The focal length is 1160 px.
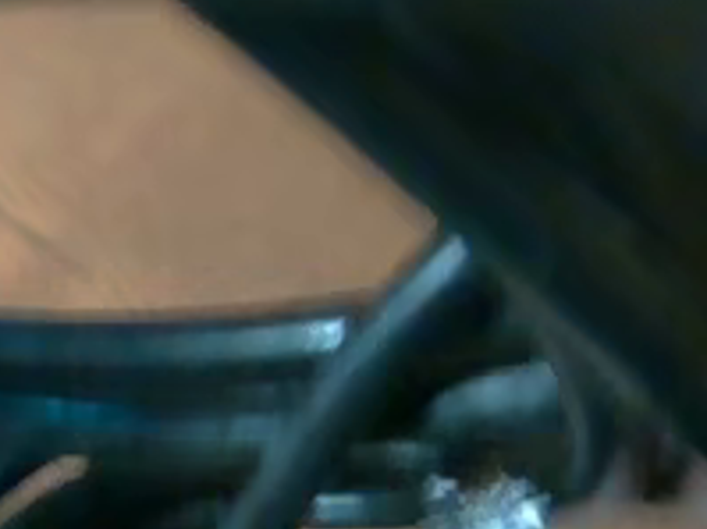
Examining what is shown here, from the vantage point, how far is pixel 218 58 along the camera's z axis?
69.6cm

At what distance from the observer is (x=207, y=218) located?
2.014ft

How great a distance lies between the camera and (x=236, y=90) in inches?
26.35

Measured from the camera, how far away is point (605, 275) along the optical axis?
0.274 ft

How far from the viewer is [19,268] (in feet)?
2.162

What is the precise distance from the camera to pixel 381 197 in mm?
573

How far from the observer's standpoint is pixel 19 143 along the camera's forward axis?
0.738 metres

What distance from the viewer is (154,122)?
68.8cm
